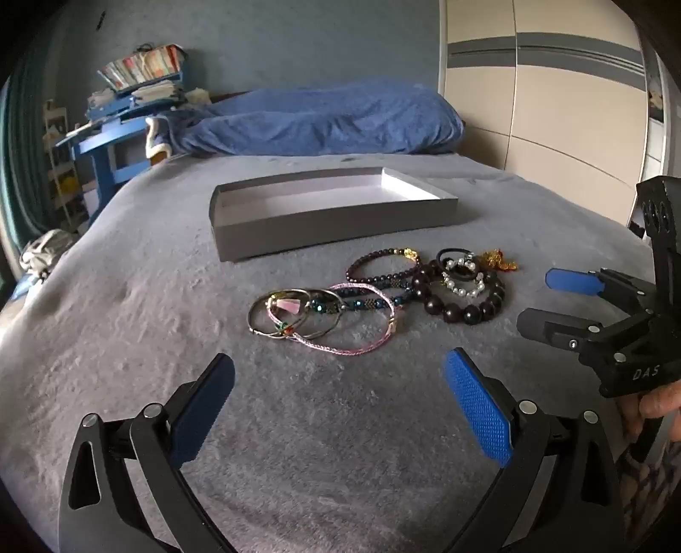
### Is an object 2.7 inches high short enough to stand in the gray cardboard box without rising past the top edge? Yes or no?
No.

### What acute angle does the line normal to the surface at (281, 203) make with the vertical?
3 deg.

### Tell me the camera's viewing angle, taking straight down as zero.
56 deg.

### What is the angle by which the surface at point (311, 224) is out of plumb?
3 deg.

